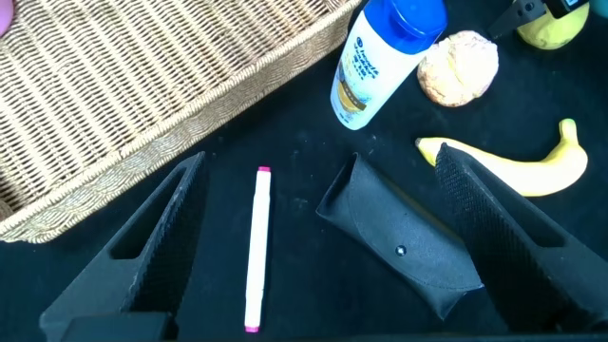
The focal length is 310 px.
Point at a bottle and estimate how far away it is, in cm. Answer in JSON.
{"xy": [400, 25], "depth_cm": 17.9}
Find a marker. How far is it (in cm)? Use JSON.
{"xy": [258, 240], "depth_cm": 29.3}
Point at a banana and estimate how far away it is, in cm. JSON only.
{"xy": [537, 179], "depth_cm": 30.3}
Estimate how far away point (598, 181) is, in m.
0.34
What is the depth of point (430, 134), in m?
0.34
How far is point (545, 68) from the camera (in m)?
0.37
